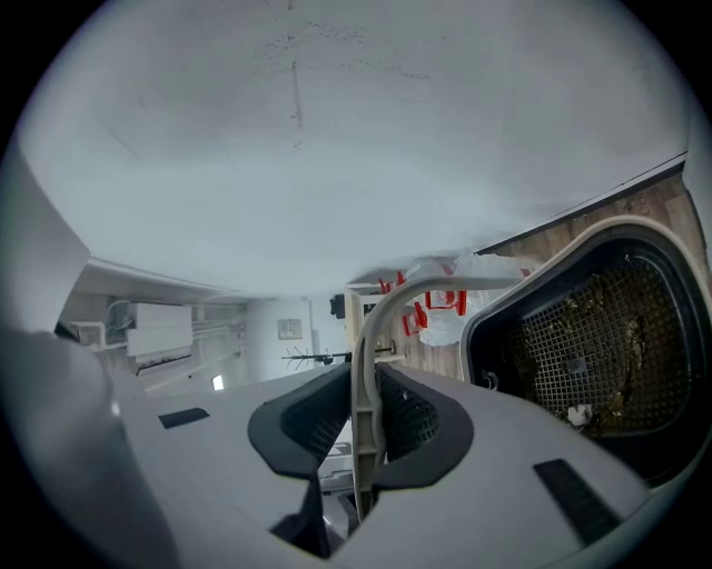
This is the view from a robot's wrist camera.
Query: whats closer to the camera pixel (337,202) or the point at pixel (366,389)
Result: point at pixel (366,389)
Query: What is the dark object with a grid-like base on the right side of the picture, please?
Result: A black basket with a pale rim
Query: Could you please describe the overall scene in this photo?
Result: This is a wide fisheye view from a gripper, with its dark-tipped jaws around a pale curved bar at the bottom centre. A black basket with a grid-like base sits on the right, and some red and white bags rest on a wood-look floor near the middle. A large pale, scuffed surface fills the upper part of the view.
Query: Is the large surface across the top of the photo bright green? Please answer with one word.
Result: No
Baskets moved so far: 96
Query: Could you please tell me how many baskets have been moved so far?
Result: So far, 96 baskets have been moved.
